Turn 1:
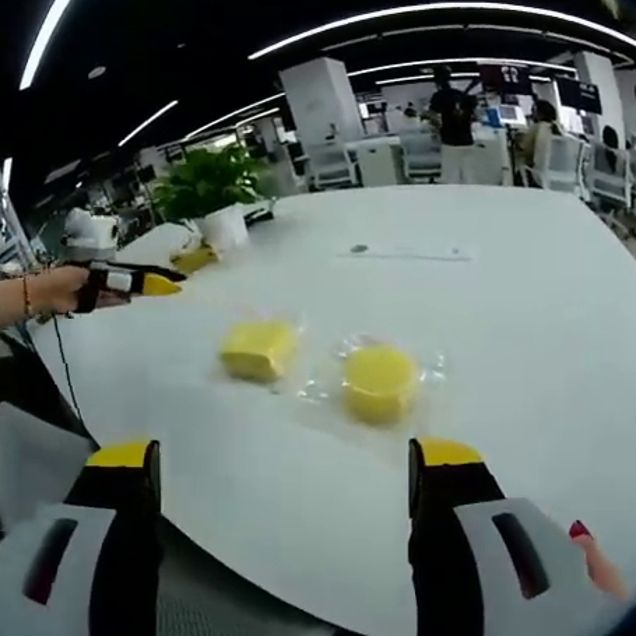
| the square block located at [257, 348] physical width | 3.8 inches. |
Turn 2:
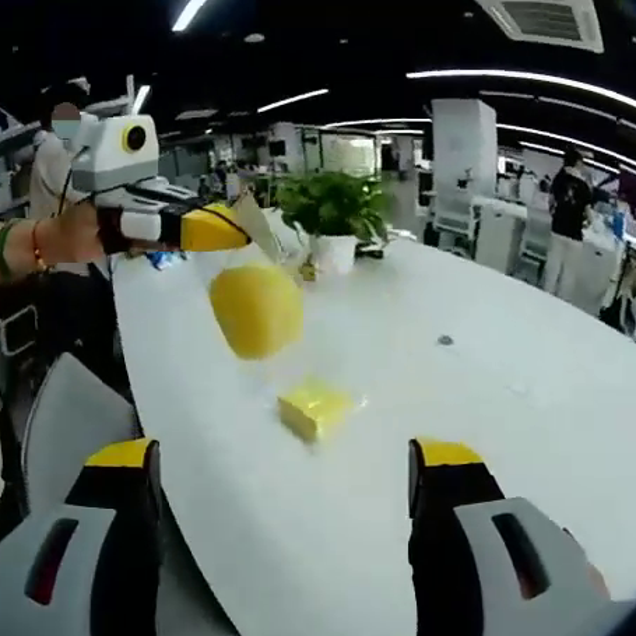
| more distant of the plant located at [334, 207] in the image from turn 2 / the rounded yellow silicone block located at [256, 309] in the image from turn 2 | The plant. |
